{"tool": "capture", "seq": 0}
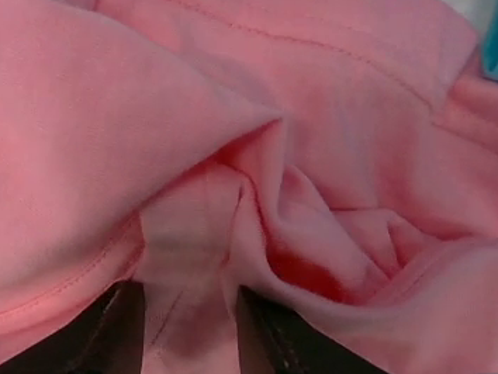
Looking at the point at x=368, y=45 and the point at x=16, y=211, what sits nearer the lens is the point at x=16, y=211.
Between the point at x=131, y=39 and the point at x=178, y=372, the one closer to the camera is the point at x=131, y=39.
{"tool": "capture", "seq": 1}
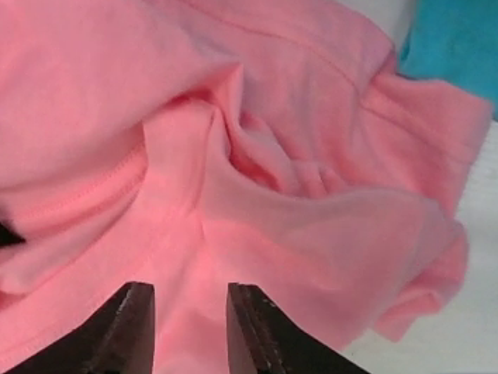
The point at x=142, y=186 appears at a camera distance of 21 centimeters.
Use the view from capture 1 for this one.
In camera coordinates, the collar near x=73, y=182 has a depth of 20 centimeters.
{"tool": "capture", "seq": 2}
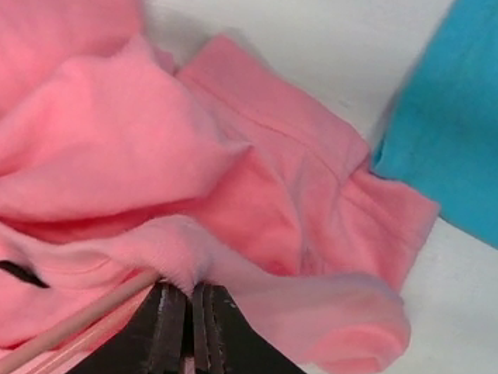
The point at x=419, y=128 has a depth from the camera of 27 centimeters.
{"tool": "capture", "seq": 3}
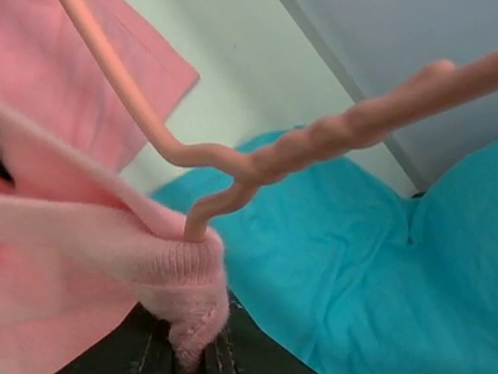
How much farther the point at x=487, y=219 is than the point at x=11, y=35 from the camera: 10 centimeters.
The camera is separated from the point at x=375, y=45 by 64 centimeters.
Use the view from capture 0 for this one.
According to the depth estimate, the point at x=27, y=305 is 14 centimeters from the camera.
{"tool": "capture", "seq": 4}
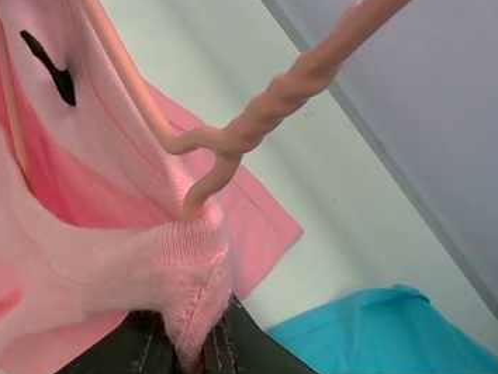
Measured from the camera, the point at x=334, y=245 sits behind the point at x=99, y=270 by 42 centimeters.
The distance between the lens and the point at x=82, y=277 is 15 centimeters.
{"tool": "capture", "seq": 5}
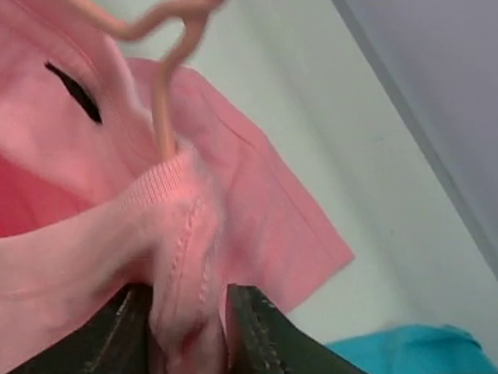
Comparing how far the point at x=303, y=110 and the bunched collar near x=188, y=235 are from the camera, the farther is the point at x=303, y=110.
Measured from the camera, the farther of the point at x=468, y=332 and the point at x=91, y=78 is the point at x=468, y=332.
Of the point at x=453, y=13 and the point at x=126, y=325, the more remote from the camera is the point at x=453, y=13.
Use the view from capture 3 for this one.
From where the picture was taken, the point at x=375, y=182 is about 64 centimeters away.
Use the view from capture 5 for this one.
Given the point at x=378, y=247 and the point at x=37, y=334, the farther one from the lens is the point at x=378, y=247.
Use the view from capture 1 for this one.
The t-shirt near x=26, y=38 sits 18 centimeters from the camera.
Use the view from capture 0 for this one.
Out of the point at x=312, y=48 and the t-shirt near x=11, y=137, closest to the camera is the t-shirt near x=11, y=137.
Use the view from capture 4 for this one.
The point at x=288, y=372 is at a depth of 8 centimeters.
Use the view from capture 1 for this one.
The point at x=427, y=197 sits 20 centimeters from the camera.
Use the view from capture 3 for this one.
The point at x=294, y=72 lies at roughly 62 centimeters from the camera.
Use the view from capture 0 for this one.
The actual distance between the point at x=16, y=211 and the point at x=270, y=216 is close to 6 centimeters.
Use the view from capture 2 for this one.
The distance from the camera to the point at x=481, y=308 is 29 centimeters.
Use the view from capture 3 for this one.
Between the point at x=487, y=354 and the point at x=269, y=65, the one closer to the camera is the point at x=487, y=354.
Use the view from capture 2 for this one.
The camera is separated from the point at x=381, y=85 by 27 centimeters.
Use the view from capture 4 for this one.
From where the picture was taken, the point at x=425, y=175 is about 66 centimeters away.
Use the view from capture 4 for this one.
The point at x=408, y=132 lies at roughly 65 centimeters from the camera.
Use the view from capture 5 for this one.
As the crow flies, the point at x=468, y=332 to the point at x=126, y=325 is 54 centimeters.
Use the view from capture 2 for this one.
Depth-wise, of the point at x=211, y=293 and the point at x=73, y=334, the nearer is the point at x=211, y=293.
